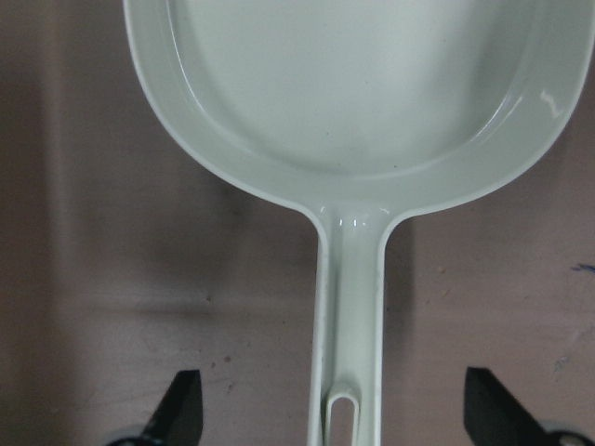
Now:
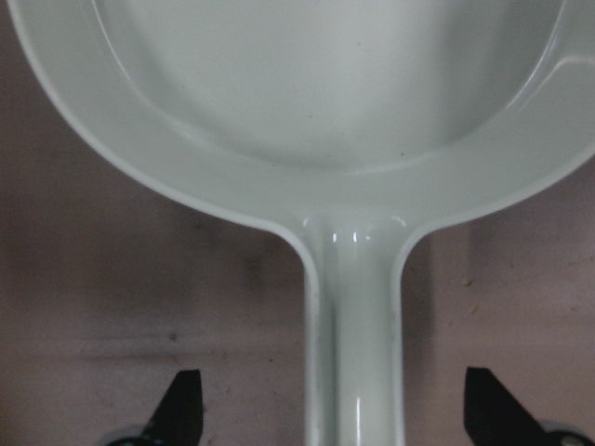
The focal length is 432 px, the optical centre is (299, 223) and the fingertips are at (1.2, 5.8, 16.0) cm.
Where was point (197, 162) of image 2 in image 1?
[242, 162]
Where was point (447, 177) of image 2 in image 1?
[426, 185]
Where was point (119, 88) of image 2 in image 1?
[188, 104]
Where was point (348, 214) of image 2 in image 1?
[351, 205]
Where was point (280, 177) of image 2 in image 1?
[302, 178]
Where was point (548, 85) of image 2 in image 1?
[507, 120]
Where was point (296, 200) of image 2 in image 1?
[314, 194]
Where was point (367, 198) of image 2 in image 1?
[366, 196]
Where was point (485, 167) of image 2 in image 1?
[454, 178]
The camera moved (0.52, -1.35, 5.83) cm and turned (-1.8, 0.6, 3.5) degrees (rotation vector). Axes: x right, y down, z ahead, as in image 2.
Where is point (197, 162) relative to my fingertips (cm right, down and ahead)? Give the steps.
Match in image 1: (242, 162)
Lens distortion: small
Without the rotation = (242, 162) rotated by (1.8, -0.6, -3.5) degrees = (233, 152)
Parallax in x = 233 − 197 = 36 px
Pixels from centre = 233 − 299 = -66 px
Depth = (focal length × move right − pixels from centre × move ahead) ÷ parallax = (432 × 0.52 − (-66) × 5.83) ÷ 36 = (224.64 − (-384.78)) ÷ 36 = 609.42 ÷ 36 = 16.9 cm
Right of the camera = (x − centre x) × depth ÷ focal length = (197 − 299) × 16.9 ÷ 432 = -4.0 cm
Down from the camera = (y − centre y) × depth ÷ focal length = (162 − 223) × 16.9 ÷ 432 = -2.4 cm
From the fingertips = (right, down, depth) − fingertips = (-4.0, -2.4, 16.9) − (1.2, 5.8, 16.0) = (-5.2, -8.2, 0.9) cm
Between the fingers? no
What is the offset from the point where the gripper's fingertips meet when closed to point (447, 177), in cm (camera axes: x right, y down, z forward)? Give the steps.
Match in image 1: (426, 185)
Lens distortion: small
Without the rotation = (426, 185) rotated by (1.8, -0.6, -3.5) degrees = (419, 164)
Parallax in x = 419 − 447 = -28 px
Pixels from centre = 419 − 299 = 120 px
Depth = (focal length × move right − pixels from centre × move ahead) ÷ parallax = (432 × 0.52 − 120 × 5.83) ÷ (-28) = (224.64 − 699.6) ÷ (-28) = -474.96 ÷ (-28) = 17.0 cm
Right of the camera = (x − centre x) × depth ÷ focal length = (447 − 299) × 17.0 ÷ 432 = 5.8 cm
Down from the camera = (y − centre y) × depth ÷ focal length = (177 − 223) × 17.0 ÷ 432 = -1.8 cm
From the fingertips = (right, down, depth) − fingertips = (5.8, -1.8, 17.0) − (1.2, 5.8, 16.0) = (4.6, -7.6, 1.0) cm
Between the fingers? no
